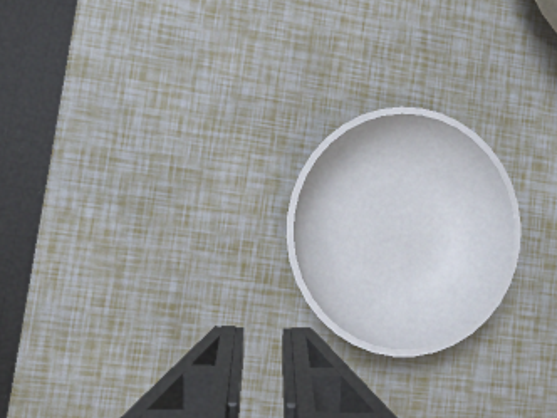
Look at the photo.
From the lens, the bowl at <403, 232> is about 0.307 m away.
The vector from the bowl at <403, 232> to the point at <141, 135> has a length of 0.130 m.
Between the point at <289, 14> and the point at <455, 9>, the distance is 0.085 m.
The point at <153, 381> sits 0.289 m from the camera.
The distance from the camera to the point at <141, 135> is 0.286 m.
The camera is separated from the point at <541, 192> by 0.325 m.
